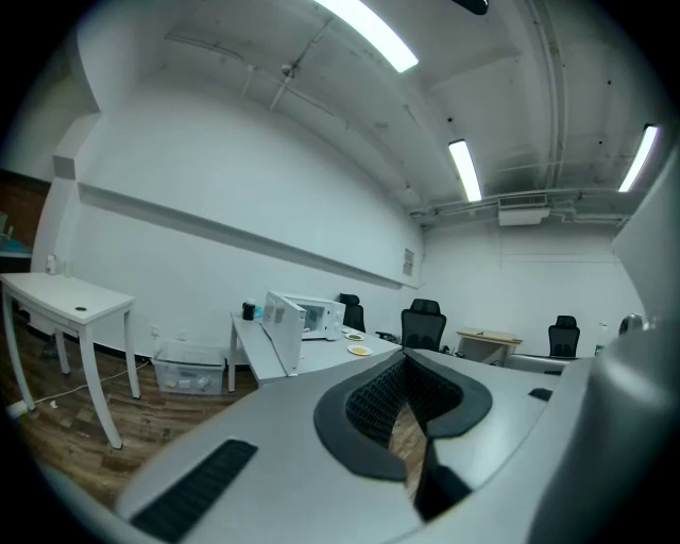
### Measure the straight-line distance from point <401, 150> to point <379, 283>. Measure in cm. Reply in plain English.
Measured point to point, point <401, 150> and point <379, 283> are 239.4 cm apart.

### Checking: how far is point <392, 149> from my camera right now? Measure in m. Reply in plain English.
Looking through the camera, point <392, 149> is about 2.193 m away.

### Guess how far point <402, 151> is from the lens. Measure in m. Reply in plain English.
Point <402, 151> lies at roughly 2.191 m from the camera.

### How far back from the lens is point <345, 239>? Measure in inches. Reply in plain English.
From the lens, point <345, 239> is about 91.0 in away.

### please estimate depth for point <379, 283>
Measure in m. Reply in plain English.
Looking through the camera, point <379, 283> is about 3.084 m away.

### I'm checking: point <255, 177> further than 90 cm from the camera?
yes

